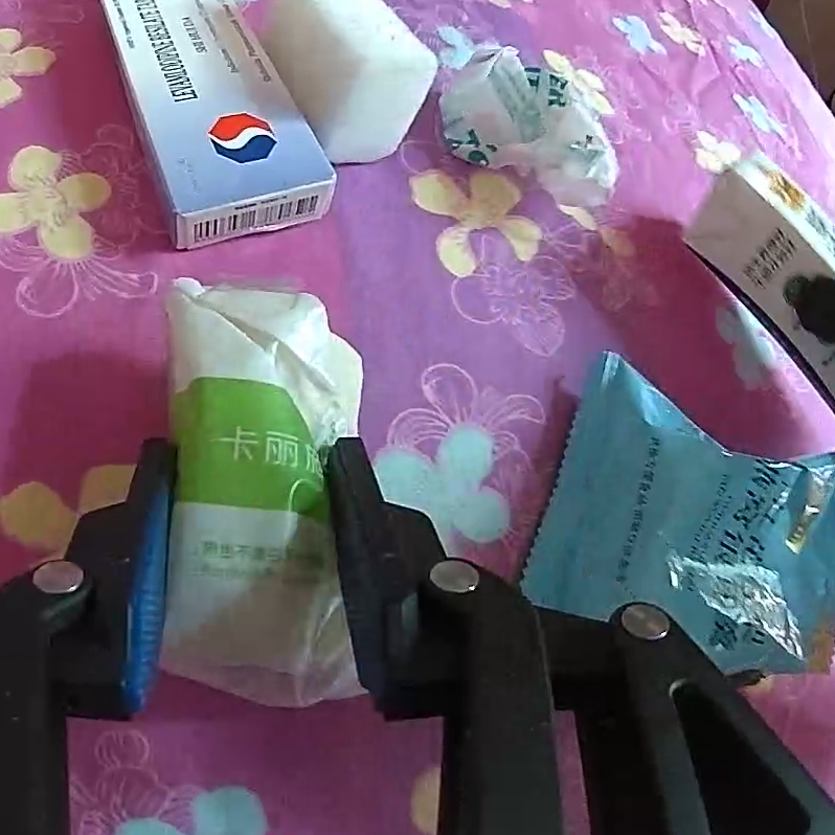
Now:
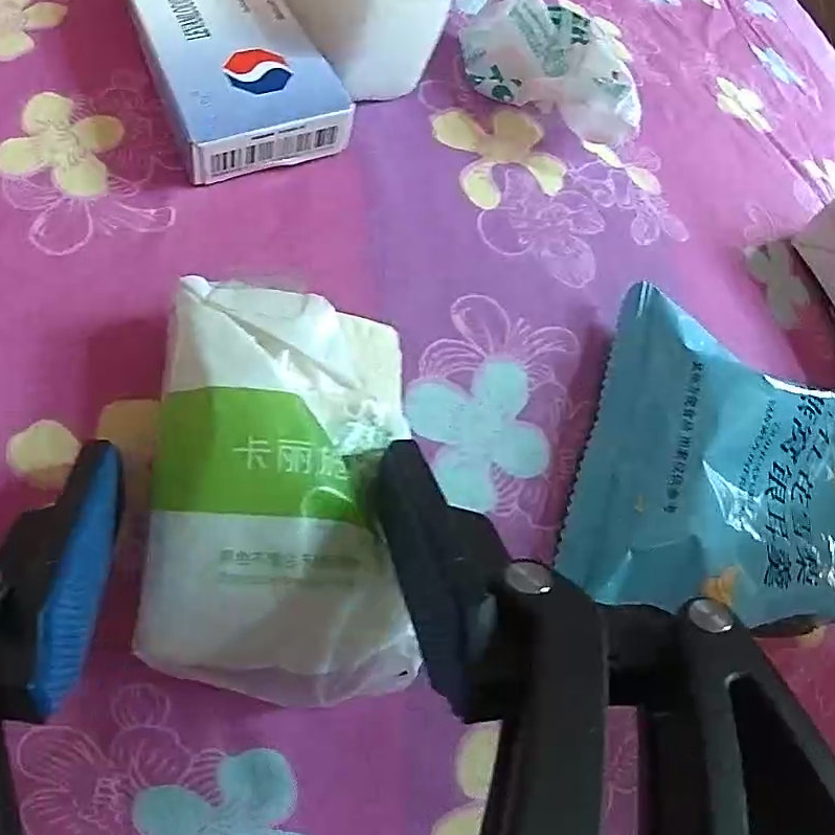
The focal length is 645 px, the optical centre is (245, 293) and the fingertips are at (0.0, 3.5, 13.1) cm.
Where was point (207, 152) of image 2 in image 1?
[190, 221]
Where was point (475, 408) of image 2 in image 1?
[440, 475]
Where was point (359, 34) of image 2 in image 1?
[343, 100]
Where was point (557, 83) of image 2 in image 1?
[531, 149]
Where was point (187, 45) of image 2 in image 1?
[174, 107]
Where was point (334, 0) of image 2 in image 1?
[320, 66]
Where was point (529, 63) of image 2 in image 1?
[505, 128]
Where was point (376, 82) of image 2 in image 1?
[358, 146]
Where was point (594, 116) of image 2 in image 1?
[568, 180]
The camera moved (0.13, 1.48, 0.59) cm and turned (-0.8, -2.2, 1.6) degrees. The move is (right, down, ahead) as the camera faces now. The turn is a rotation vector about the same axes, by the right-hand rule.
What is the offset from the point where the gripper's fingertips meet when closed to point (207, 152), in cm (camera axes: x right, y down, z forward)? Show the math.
Match in image 1: (190, 221)
Lens distortion: small
Without the rotation = (190, 221) rotated by (0.8, 2.2, -1.6) degrees = (213, 213)
Shift in y = 213 − 152 = 61 px
Pixels from centre = 213 − 293 = -80 px
Depth = (focal length × move down − pixels from centre × move ahead) ÷ shift = (645 × 1.48 − (-80) × 0.59) ÷ 61 = (954.6 − (-47.2)) ÷ 61 = 1001.8 ÷ 61 = 16.4 cm
Right of the camera = (x − centre x) × depth ÷ focal length = (207 − 245) × 16.4 ÷ 645 = -1.0 cm
Down from the camera = (y − centre y) × depth ÷ focal length = (152 − 293) × 16.4 ÷ 645 = -3.6 cm
From the fingertips = (right, down, depth) − fingertips = (-1.0, -3.6, 16.4) − (0.0, 3.5, 13.1) = (-1.0, -7.1, 3.3) cm
Between the fingers? no
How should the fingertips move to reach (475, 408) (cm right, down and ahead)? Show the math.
Match in image 1: (440, 475)
Lens distortion: too large to triangulate
Depth by eye ≈ 14.3 cm
Right of the camera ≈ 5.4 cm
Down from the camera ≈ 2.7 cm
From the fingertips = (right, down, depth) − fingertips = (5.4, 2.7, 14.3) − (0.0, 3.5, 13.1) = (5.4, -0.8, 1.2) cm
Between the fingers? no
